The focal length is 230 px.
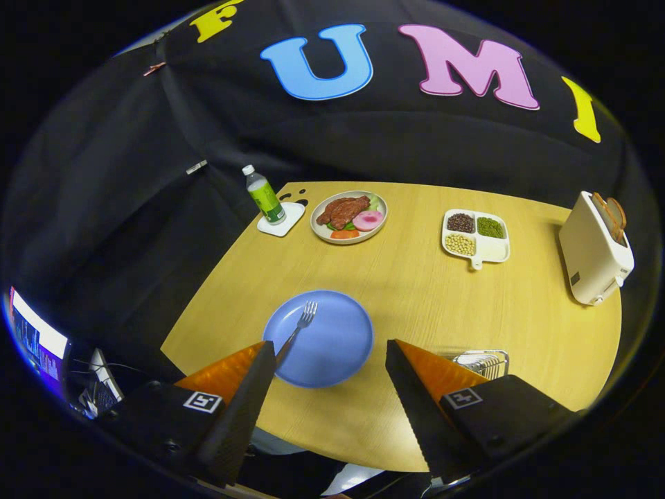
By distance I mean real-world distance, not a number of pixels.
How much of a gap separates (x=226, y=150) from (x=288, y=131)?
0.31 m

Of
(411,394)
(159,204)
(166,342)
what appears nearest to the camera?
(411,394)

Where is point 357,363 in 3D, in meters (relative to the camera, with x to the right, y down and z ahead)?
(0.040, 0.202, 0.309)

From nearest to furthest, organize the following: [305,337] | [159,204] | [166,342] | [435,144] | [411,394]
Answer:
[411,394], [305,337], [166,342], [435,144], [159,204]

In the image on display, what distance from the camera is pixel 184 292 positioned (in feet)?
2.77

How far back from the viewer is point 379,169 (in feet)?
2.26

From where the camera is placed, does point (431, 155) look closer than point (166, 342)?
No

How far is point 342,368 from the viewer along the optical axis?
12.36 inches

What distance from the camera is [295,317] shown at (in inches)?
15.97

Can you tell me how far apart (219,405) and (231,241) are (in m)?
1.10

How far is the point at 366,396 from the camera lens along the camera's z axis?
0.902ft

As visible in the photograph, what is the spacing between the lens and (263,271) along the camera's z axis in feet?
1.75

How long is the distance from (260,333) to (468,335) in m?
0.39

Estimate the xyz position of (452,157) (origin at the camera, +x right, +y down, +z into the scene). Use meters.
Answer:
(0.354, -0.316, 0.554)

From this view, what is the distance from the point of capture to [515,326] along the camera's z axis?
274mm

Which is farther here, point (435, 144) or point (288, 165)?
point (288, 165)

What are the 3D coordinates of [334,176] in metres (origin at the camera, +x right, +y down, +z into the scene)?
(0.009, -0.300, 0.775)

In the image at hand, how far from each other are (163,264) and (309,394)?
0.82m

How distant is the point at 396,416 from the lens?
23.5cm

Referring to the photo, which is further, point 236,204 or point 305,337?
point 236,204

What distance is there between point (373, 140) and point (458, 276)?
50.3cm

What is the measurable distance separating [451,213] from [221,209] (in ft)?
3.11

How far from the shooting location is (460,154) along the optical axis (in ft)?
1.75
